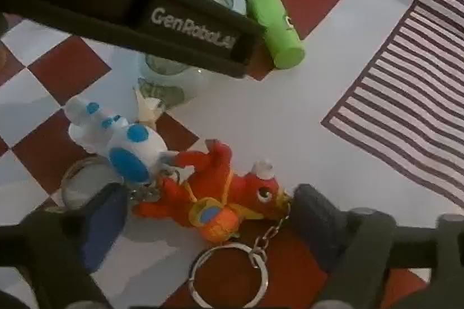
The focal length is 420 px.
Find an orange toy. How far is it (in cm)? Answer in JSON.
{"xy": [215, 199], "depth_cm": 14.4}
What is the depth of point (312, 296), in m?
0.142
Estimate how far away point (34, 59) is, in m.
0.211
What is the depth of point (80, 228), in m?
0.095
